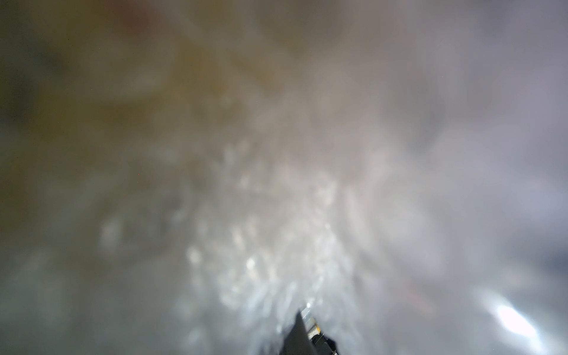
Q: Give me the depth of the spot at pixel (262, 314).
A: 0.070 m
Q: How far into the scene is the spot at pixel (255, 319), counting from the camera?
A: 0.060 m
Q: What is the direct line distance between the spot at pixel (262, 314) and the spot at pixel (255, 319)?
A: 0.012 m
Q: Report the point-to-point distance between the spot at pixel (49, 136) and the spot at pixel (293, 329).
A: 0.076 m
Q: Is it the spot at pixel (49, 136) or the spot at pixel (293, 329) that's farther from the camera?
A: the spot at pixel (293, 329)
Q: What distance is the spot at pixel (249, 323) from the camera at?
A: 0.055 m
